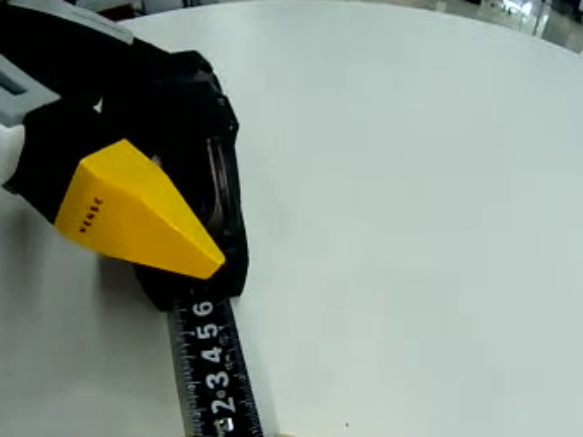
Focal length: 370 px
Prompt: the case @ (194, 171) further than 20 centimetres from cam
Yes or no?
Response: no

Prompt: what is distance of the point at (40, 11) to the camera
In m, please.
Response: 0.110 metres

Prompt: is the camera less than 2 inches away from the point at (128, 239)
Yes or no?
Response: no

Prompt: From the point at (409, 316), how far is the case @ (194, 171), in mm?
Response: 109 millimetres

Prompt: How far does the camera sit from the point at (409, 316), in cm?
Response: 15.5 centimetres

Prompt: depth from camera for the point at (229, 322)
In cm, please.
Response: 12.5 centimetres

